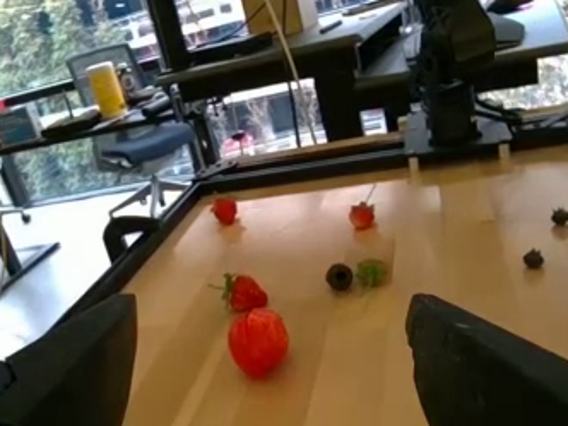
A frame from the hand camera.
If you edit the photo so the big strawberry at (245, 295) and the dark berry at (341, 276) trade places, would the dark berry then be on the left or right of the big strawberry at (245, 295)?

left

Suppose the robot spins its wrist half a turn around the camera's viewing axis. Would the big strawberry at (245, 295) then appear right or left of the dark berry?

right

